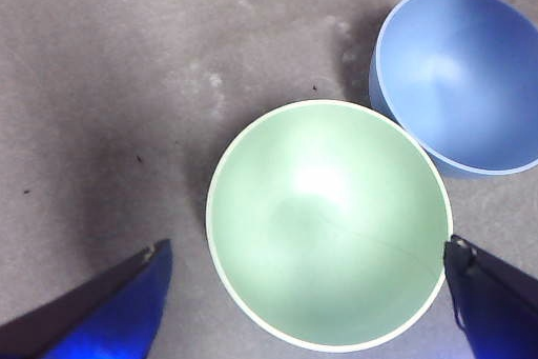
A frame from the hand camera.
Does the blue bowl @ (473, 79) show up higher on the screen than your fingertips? yes
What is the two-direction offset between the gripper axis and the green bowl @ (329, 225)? right by 15 mm, then down by 100 mm
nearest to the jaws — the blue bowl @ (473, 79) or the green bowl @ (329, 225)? green bowl
